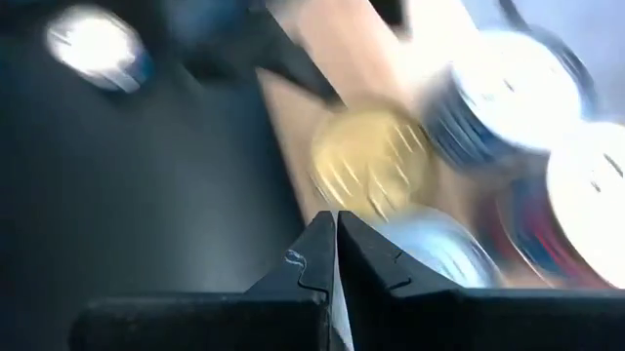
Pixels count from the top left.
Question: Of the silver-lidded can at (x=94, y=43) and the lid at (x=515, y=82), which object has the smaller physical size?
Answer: the lid

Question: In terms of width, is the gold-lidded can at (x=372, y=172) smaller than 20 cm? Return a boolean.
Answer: true

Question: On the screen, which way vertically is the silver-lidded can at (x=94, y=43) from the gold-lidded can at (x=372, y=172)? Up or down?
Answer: up

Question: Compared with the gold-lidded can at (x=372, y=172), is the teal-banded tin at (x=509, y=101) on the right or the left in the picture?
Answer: right

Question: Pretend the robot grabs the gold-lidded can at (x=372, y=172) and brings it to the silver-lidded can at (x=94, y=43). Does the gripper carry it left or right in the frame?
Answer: left

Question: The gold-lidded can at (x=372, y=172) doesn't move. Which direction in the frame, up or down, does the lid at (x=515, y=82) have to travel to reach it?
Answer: down

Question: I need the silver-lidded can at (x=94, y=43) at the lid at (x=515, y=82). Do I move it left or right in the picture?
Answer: right

